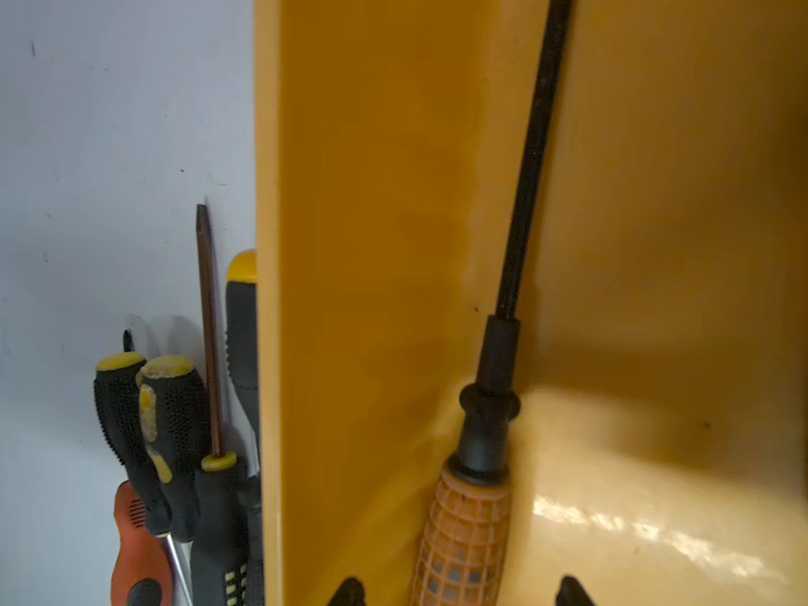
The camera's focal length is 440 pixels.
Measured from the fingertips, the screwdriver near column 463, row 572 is 2.5 cm away.
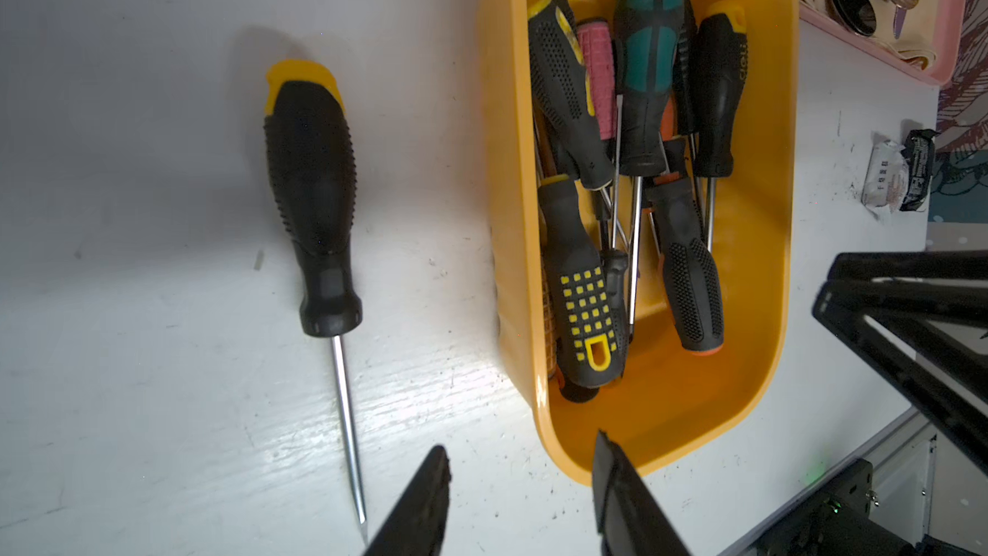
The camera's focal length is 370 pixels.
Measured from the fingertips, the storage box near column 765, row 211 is 18.4 cm away.
